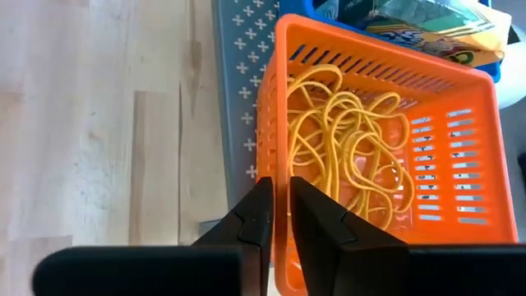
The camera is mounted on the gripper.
Which way should the end effector shift to line up with the orange-red basket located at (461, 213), left or right? -> right
How far forward, along the gripper's axis, is the orange-red basket from the tips of the jaws? -> roughly 5.1 cm
